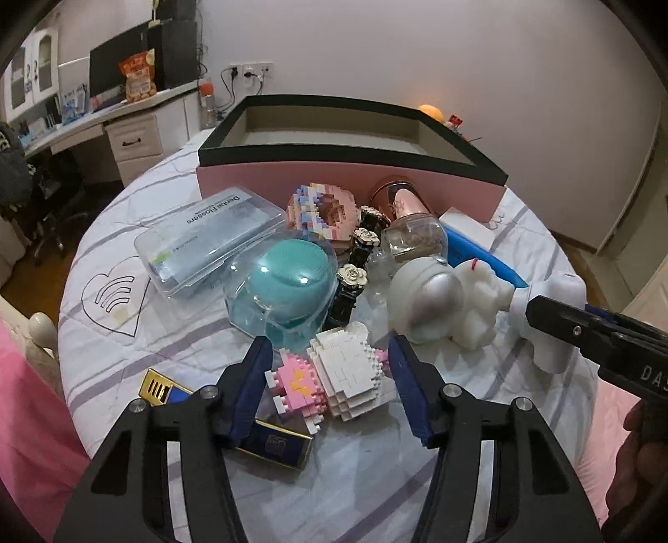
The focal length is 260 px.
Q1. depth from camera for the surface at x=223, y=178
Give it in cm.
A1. 17.0

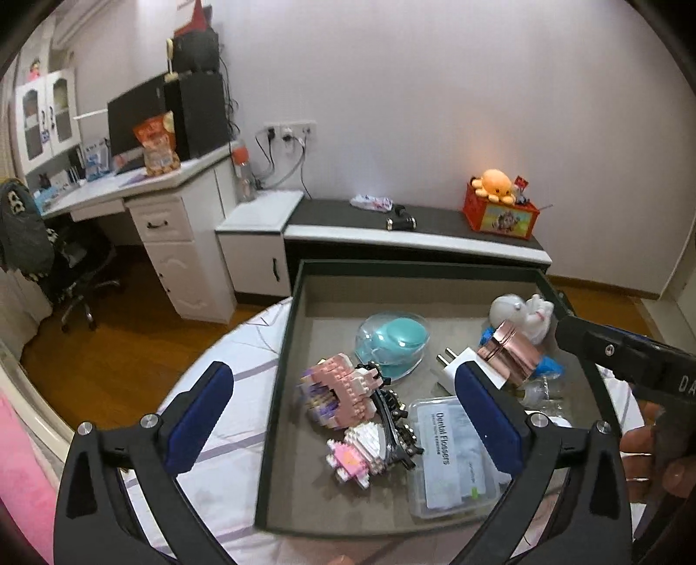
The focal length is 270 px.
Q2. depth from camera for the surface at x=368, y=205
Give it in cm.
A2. 118.2

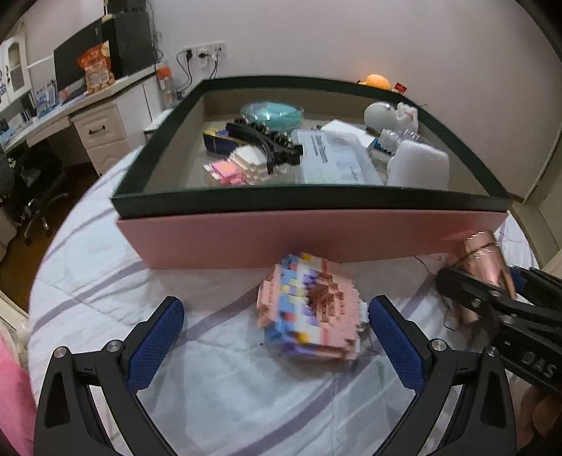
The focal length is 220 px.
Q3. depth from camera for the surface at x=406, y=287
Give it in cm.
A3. 12.4

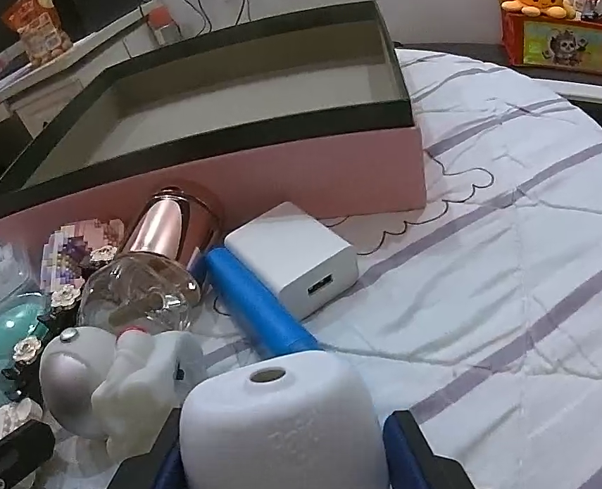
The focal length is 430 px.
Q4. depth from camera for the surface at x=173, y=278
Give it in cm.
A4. 18.0

